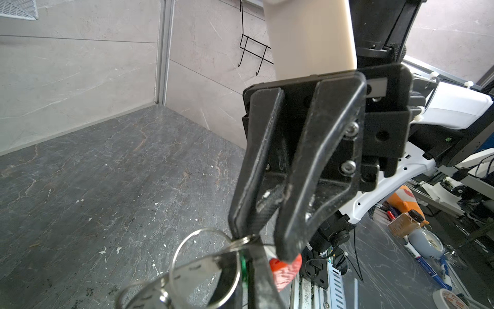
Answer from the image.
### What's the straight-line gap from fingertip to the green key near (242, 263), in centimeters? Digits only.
2.3

